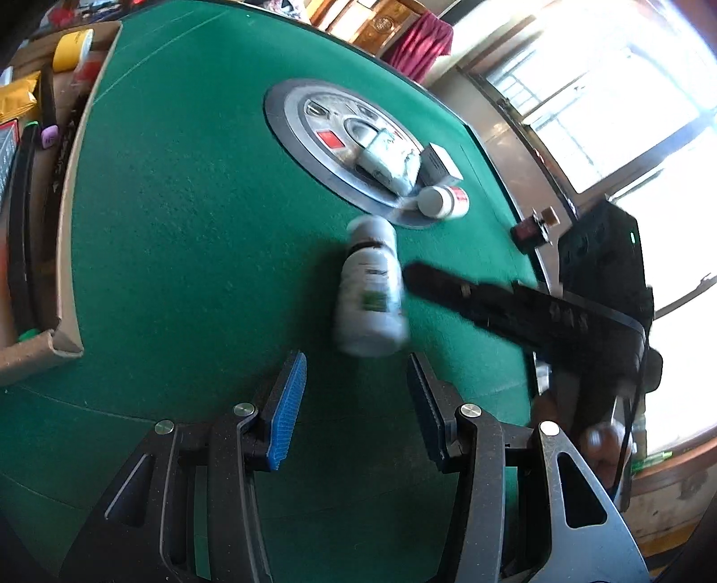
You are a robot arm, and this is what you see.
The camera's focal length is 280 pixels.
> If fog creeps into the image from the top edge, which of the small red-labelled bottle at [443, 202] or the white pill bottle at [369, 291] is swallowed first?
the small red-labelled bottle
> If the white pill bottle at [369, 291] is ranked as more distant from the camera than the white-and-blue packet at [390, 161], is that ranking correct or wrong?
wrong
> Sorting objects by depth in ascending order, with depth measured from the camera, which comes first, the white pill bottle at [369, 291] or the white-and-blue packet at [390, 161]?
the white pill bottle
